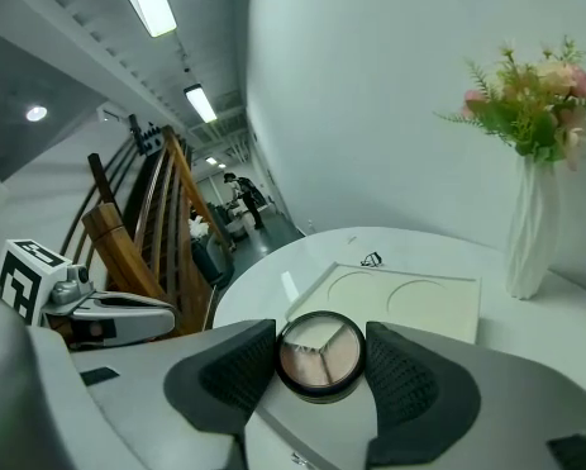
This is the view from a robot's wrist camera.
Query: Can you see a round makeup compact?
Result: Yes.
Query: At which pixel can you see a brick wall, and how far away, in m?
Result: I can't answer that: there isn't a brick wall in the photo.
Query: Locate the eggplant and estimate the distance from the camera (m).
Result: The camera can't see the eggplant from here.
